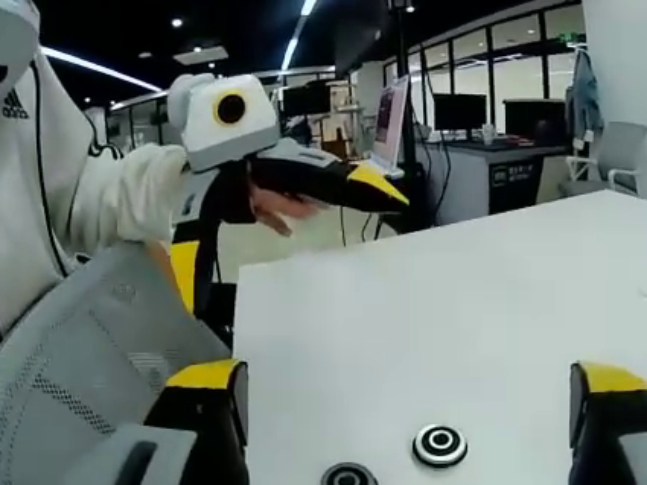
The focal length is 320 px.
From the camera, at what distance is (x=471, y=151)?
2000mm

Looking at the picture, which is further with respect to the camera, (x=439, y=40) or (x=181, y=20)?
(x=439, y=40)

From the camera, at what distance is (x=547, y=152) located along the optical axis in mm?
1860

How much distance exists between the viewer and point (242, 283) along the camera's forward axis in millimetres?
572

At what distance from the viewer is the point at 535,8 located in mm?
2256

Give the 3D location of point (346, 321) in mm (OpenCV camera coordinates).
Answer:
(28, 106, 425)

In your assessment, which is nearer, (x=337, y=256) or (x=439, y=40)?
(x=337, y=256)

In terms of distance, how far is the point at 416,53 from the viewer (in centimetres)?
443.4

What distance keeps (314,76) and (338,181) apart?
17.966 feet

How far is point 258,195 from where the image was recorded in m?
0.268

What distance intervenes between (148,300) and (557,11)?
405.4 cm

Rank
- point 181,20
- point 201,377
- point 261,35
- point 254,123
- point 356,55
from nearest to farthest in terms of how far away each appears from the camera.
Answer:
point 201,377 < point 254,123 < point 356,55 < point 181,20 < point 261,35

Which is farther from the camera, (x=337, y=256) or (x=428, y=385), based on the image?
(x=337, y=256)

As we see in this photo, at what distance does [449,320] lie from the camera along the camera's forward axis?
38.3 centimetres

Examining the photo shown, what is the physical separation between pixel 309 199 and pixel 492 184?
2.075m

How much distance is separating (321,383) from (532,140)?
263.6 cm

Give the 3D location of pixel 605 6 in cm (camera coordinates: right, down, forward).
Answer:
(193.0, -174.8, 116.4)

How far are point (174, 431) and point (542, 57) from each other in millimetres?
4096

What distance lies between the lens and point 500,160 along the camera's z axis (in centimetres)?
187.7

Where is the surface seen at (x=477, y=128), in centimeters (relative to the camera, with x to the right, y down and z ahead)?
(134.4, -102.7, 250.9)

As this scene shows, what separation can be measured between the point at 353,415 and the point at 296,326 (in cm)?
17.6

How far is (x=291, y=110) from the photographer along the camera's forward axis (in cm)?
359.8

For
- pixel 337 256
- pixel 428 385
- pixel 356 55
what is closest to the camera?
pixel 428 385
